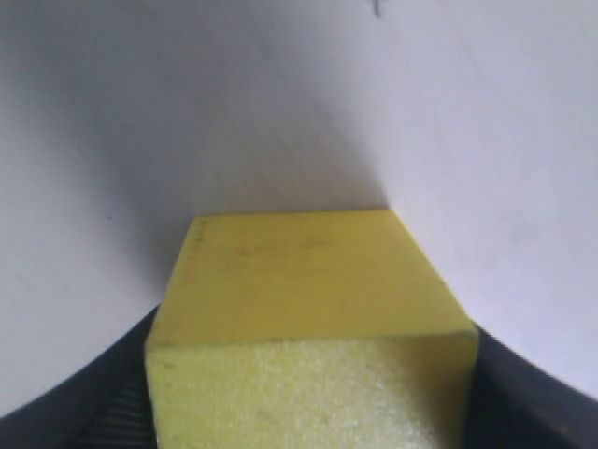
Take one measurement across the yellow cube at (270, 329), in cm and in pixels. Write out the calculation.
Physical span ≈ 5.6 cm
Edges: (151, 329), (475, 329)
Span in pixels = 475 − 151 = 324 px
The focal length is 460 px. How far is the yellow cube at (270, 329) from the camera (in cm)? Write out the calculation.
Distance = focal length × physical span / span in pixels = 460 × 5.6 / 324 = 8.0 cm
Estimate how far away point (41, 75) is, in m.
0.117
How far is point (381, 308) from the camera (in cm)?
8.6
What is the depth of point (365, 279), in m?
0.097
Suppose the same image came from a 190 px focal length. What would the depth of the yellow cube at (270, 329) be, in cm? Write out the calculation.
Distance = focal length × physical span / span in pixels = 190 × 5.6 / 324 = 3.3 cm
